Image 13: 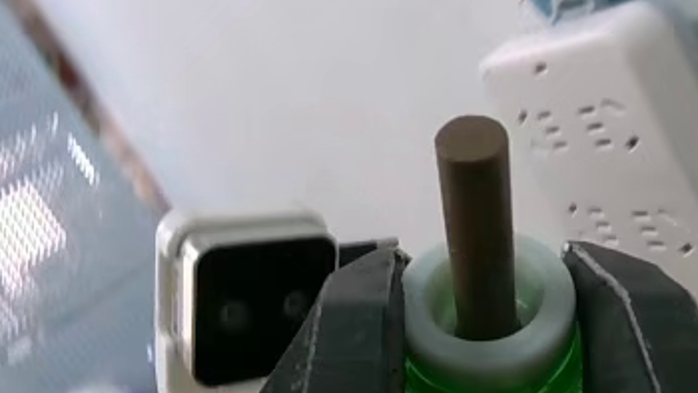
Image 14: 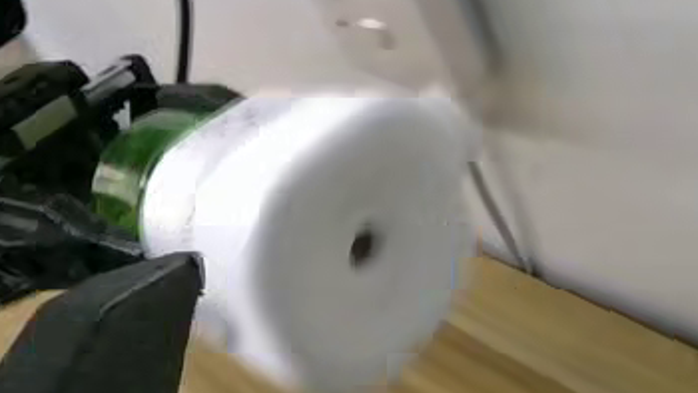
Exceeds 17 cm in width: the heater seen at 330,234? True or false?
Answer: False.
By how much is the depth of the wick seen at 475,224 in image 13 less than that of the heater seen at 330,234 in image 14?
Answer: 6.0 cm.
